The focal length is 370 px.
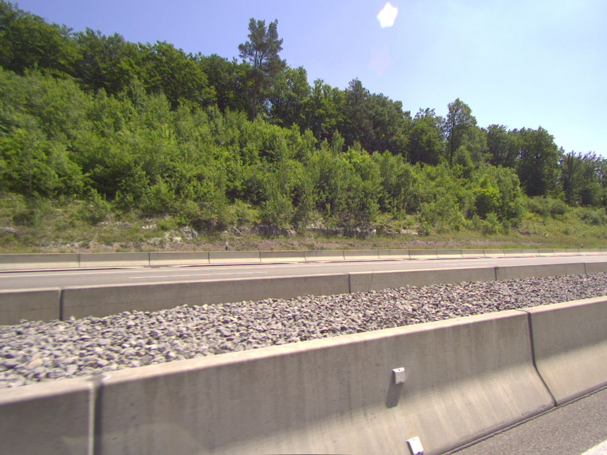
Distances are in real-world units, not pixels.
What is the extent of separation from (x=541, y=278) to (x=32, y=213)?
2757 cm

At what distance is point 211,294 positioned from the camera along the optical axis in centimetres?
442

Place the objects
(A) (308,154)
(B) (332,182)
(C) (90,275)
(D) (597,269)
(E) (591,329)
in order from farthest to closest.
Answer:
(A) (308,154) > (B) (332,182) > (C) (90,275) > (D) (597,269) > (E) (591,329)

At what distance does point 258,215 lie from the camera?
3413 cm

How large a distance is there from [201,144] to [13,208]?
15593 millimetres

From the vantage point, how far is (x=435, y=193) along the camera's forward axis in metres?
49.1

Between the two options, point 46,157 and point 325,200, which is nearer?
point 46,157

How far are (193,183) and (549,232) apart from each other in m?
54.9

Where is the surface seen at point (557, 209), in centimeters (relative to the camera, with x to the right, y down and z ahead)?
(4805, -324, 6989)

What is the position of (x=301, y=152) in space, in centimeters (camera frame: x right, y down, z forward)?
(-19, -862, 4482)

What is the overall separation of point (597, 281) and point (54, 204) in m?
31.0

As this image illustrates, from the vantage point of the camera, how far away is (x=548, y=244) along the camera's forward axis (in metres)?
52.3

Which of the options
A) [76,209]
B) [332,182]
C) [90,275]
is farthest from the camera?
[332,182]

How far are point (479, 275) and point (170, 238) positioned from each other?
24.7 meters

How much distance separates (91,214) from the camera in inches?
1057

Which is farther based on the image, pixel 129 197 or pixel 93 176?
pixel 93 176

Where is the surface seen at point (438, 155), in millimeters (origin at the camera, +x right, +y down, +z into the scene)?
(24394, -12480, 66972)

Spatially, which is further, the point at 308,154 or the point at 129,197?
the point at 308,154

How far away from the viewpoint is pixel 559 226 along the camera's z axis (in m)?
61.3

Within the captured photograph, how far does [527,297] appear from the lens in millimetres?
5198

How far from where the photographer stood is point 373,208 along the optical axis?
129 ft

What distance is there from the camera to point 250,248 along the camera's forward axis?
25381 millimetres

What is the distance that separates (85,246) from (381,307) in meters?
25.1
